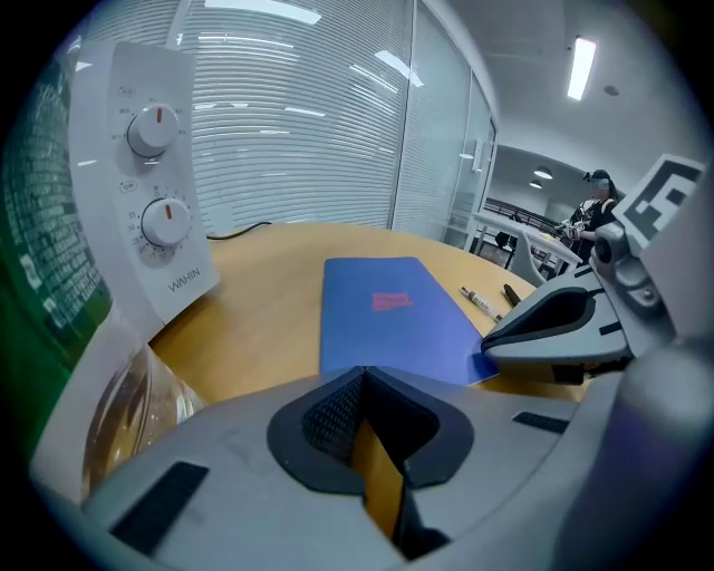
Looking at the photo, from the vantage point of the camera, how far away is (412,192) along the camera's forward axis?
3.555 feet

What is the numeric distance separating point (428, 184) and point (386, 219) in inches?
22.98

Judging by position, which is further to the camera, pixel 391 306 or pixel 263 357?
pixel 391 306

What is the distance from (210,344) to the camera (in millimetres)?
113

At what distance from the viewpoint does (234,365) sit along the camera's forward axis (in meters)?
0.103

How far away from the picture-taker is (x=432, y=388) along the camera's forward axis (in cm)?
7.0

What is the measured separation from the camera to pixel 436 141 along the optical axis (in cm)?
99.9

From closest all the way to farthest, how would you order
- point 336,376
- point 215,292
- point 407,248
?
point 336,376 < point 215,292 < point 407,248

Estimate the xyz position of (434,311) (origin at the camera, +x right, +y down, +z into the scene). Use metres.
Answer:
(0.080, 0.029, 0.172)

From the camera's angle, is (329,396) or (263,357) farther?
(263,357)

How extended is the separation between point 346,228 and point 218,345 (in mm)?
385

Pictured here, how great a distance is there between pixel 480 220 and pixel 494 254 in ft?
5.412

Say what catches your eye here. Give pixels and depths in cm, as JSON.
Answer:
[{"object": "notebook", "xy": [385, 313], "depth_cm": 16.6}]

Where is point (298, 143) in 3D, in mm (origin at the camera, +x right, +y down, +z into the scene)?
(-219, -506, 474)

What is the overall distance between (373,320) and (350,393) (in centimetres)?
7.8

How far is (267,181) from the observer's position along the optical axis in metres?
0.472

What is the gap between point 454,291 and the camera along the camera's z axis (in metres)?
0.209

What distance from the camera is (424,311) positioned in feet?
0.563
